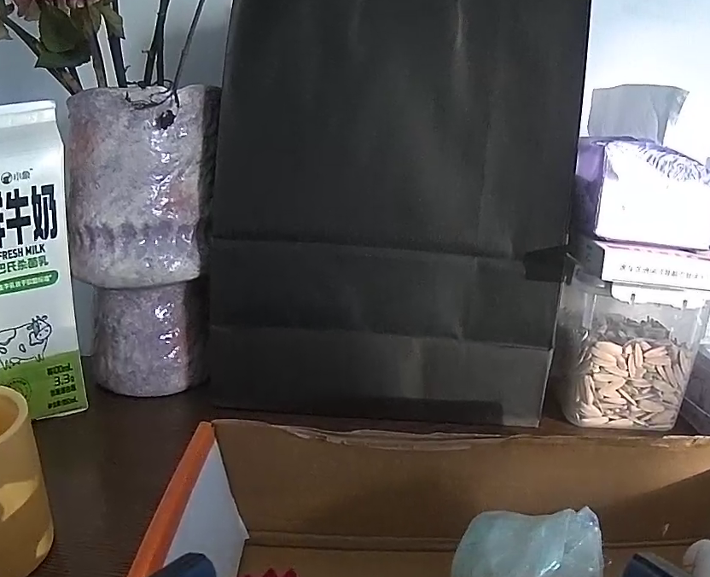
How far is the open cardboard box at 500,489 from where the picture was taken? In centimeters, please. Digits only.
30.3
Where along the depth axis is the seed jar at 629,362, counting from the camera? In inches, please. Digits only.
17.7
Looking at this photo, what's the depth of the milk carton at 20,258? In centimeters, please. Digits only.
41.1
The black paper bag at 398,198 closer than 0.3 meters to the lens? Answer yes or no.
no
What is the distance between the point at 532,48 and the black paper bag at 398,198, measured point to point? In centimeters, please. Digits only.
14.4
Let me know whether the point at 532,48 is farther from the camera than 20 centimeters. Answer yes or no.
yes
